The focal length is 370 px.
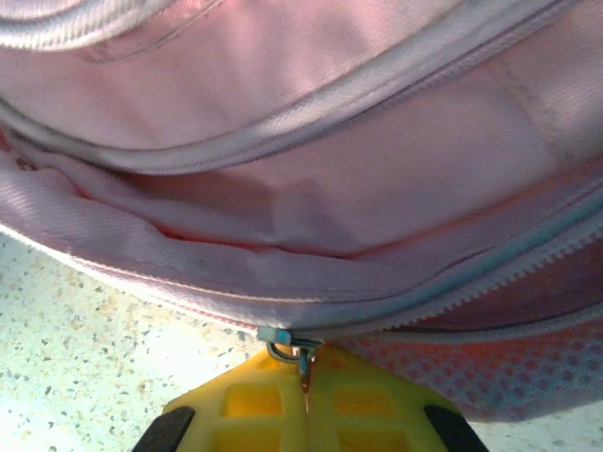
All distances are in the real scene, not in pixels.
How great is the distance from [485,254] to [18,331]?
0.197 m

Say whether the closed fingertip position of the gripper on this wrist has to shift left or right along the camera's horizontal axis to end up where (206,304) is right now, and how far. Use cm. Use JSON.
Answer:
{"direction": "left", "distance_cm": 2.4}

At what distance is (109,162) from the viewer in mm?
101

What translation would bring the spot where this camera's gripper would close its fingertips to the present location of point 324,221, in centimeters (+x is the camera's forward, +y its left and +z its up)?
(0.2, -0.4, 3.7)

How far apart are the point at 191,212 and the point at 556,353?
0.106 meters

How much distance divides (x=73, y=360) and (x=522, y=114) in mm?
192

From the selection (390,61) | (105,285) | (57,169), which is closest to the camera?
(390,61)

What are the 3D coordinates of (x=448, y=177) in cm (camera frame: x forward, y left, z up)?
(8.8, -3.5, 1.3)

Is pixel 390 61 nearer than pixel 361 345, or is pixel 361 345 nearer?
pixel 390 61

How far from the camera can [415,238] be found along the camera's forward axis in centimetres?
9.2

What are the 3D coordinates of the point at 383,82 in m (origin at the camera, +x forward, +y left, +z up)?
(0.080, -0.018, 0.032)

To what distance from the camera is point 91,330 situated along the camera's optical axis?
162 mm

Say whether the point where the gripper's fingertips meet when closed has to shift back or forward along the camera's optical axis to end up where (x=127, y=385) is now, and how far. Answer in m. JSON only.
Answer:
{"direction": "forward", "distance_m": 0.066}

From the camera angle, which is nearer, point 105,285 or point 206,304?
point 206,304

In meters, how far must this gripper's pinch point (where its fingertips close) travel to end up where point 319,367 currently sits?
0.015

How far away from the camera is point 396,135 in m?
0.089

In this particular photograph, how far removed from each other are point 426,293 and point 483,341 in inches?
1.23

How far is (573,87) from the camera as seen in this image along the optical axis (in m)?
0.078

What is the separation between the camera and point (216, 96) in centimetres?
9.1

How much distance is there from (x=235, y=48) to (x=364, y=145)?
3.8cm

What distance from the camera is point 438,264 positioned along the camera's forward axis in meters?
0.087

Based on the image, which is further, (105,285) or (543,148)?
(105,285)

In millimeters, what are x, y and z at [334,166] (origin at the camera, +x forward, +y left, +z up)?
(93, -8, 16)

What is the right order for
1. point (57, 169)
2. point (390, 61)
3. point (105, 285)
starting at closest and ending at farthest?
point (390, 61), point (57, 169), point (105, 285)

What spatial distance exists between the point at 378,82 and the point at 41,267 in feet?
0.549

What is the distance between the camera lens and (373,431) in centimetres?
5.8

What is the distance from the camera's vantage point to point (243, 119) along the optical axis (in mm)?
91
